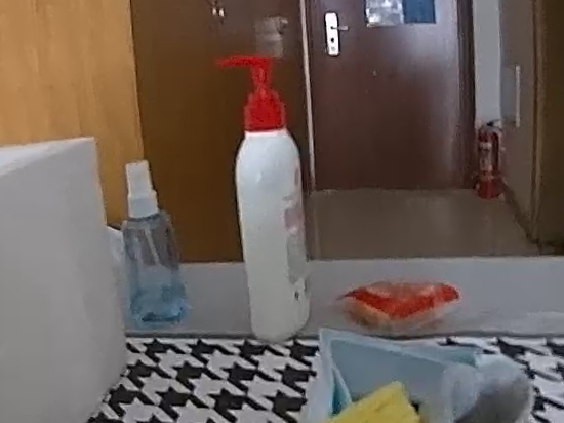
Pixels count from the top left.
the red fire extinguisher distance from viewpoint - 143 in.
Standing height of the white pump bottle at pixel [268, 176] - 6 in.
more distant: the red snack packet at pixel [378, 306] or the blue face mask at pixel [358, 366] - The red snack packet.
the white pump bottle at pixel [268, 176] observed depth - 16 in.
